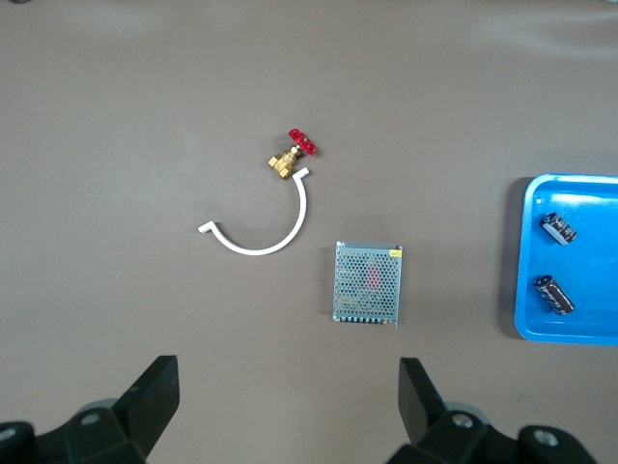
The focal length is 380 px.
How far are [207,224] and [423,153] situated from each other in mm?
365

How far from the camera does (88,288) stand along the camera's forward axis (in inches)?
24.72

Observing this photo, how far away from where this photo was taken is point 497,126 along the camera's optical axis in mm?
597

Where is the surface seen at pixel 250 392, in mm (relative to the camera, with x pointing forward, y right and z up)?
(632, -104, -265)

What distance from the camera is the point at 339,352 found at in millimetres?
624

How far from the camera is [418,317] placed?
617 millimetres

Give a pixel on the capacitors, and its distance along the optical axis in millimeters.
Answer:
(558, 226), 570 millimeters

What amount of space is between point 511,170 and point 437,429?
59.7 cm

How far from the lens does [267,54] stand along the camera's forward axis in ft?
1.968

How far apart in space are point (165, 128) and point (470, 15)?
0.522 m

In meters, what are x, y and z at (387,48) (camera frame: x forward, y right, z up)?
(0.595, 0.121, 0.299)

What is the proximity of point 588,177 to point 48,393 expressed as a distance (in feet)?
3.116

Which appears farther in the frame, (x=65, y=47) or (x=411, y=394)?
(x=65, y=47)

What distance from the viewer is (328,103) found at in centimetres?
60.2

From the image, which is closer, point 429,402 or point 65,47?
point 429,402

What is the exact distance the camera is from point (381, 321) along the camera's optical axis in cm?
58.5

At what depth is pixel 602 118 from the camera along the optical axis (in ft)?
1.944
